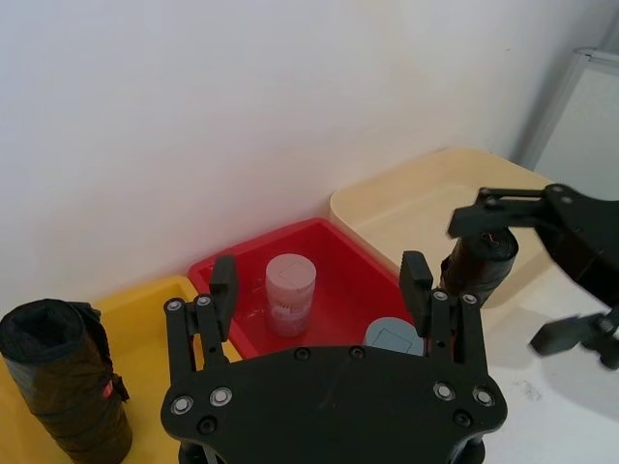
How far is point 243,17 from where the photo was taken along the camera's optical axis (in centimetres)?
30.6

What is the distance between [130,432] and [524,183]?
650mm

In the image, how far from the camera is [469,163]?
2.289 feet

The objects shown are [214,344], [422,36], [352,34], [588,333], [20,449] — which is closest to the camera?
[214,344]

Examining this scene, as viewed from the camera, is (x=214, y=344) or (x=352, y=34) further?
(x=352, y=34)

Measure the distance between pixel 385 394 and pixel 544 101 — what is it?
95.0 centimetres

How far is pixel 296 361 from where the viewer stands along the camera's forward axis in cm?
11.2

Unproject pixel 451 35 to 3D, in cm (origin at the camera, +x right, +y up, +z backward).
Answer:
(19.2, 26.6, -50.7)

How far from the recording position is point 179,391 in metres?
0.105

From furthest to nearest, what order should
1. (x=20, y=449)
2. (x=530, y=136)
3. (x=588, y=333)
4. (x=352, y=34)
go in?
(x=530, y=136), (x=352, y=34), (x=20, y=449), (x=588, y=333)

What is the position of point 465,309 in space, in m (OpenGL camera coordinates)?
(0.058, -0.028, -0.140)

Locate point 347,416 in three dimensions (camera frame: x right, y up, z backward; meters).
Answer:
(0.010, -0.046, -0.096)

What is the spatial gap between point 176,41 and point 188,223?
0.526 feet

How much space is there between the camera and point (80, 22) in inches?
9.13

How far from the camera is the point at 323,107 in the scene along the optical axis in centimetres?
42.1

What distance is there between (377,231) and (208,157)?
1.073 feet

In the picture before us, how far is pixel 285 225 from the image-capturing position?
0.480 meters

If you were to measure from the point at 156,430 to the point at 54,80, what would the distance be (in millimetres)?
281

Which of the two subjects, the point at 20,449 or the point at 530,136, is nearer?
the point at 20,449

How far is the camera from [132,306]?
1.155 ft

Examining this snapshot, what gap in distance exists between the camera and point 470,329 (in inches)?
5.26

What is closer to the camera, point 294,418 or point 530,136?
point 294,418

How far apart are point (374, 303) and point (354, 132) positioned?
21.2 cm
